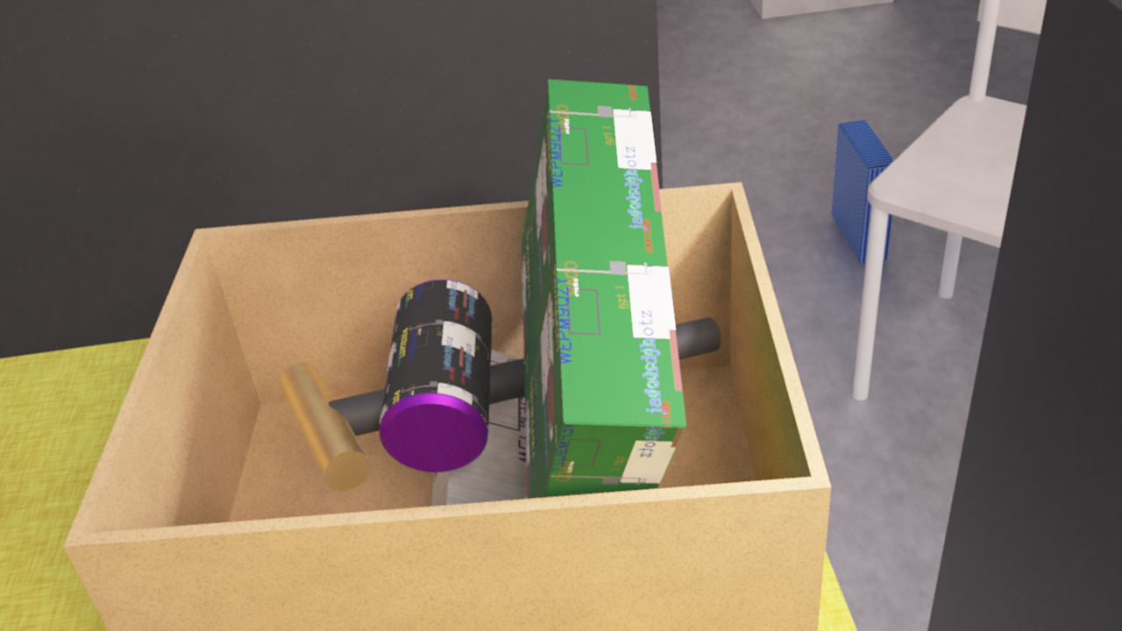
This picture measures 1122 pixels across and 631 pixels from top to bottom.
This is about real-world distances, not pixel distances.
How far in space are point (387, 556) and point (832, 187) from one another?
2.31m

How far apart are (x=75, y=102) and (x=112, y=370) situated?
36.4cm

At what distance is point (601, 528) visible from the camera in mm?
591

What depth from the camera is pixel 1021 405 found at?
1077 mm

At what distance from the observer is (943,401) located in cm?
212.3

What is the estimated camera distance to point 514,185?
131.0cm

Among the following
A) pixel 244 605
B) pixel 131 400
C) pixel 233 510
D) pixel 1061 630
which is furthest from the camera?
pixel 1061 630

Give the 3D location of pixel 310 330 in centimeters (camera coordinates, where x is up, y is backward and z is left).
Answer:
(-1.2, -87.6, 19.5)

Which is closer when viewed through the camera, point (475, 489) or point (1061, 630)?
point (475, 489)

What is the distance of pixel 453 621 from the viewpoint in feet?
2.08

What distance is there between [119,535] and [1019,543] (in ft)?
2.89

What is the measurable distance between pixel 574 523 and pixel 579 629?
0.09 metres

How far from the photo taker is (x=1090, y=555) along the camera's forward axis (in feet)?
3.23

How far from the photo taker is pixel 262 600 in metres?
0.62

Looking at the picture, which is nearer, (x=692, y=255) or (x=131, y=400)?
(x=131, y=400)

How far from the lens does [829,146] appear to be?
289.1cm

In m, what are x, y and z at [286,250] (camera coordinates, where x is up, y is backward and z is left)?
(0.048, -0.829, 0.202)

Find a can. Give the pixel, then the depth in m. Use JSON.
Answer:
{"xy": [438, 378], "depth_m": 0.673}
